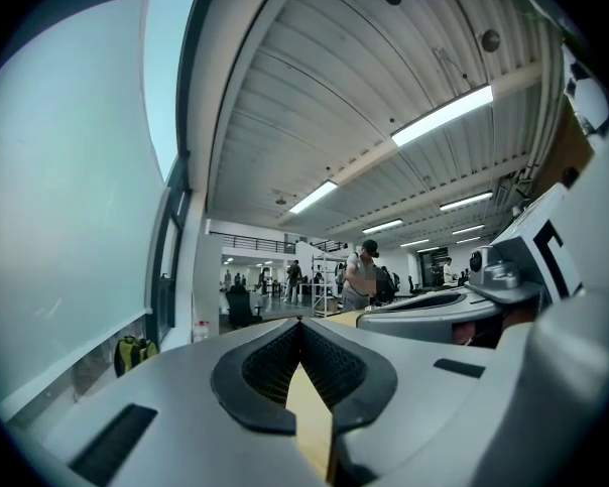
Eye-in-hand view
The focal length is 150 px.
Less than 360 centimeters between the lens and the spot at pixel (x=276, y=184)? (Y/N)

Y.

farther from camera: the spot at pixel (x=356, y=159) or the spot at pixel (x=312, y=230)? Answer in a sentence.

Of the spot at pixel (x=356, y=159) and the spot at pixel (x=312, y=230), the one with the larger depth is the spot at pixel (x=312, y=230).

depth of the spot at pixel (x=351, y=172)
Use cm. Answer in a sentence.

From where the picture was taken, the spot at pixel (x=351, y=172) is about 212 centimeters away.

